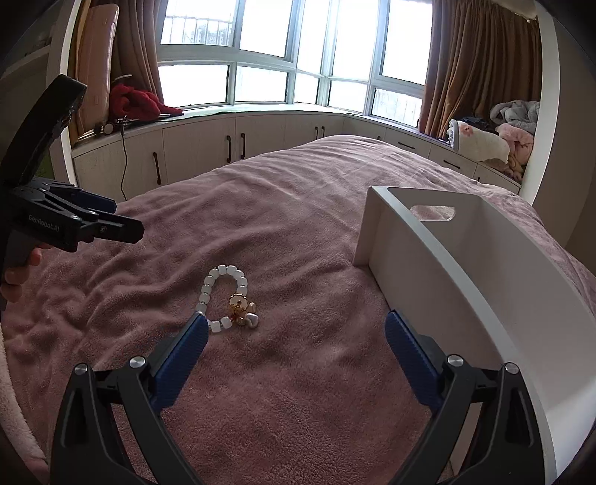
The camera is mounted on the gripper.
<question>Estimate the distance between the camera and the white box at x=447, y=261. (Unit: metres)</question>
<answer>0.120 m.</answer>
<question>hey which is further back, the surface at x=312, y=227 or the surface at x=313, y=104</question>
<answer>The surface at x=313, y=104.</answer>
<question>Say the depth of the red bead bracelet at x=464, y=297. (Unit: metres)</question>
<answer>I can't tell, because I don't see any red bead bracelet.</answer>
